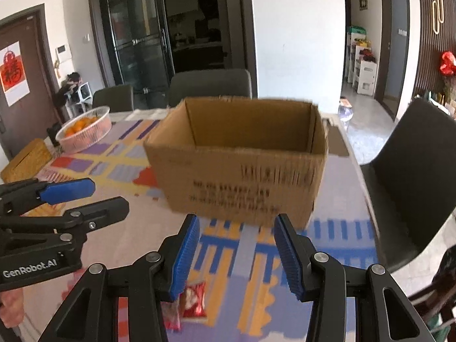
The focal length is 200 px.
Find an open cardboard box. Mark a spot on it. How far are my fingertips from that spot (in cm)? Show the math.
Where the fingertips would meet: at (238, 220), depth: about 12.9 cm
Open cardboard box: at (243, 168), depth: about 22.9 cm
Ahead = object depth - fingertip depth = 22.9 - 12.9 = 10.0 cm
Right of the fingertips: about 0.7 cm
Down from the fingertips: about -3.2 cm
Distance = sqrt(ahead^2 + right^2 + down^2) = sqrt(10.0^2 + 0.7^2 + (-3.2)^2) = 10.5 cm
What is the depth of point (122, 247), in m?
0.28
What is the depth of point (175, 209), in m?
0.34
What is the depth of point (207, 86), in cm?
78.9
